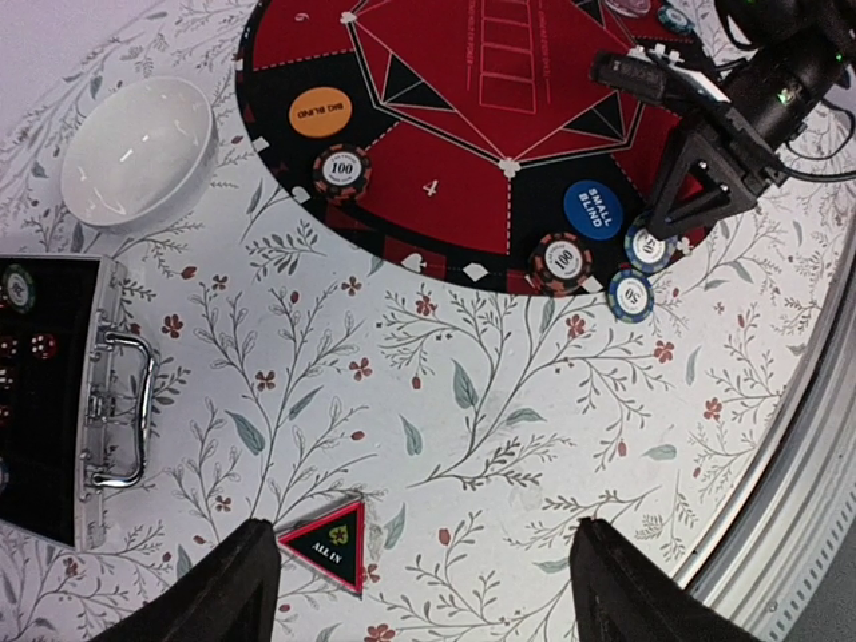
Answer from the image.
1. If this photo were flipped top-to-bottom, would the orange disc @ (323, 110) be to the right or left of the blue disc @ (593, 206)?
left
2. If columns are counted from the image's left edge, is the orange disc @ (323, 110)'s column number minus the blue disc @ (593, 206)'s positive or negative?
negative
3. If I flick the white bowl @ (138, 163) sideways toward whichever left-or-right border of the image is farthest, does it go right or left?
right
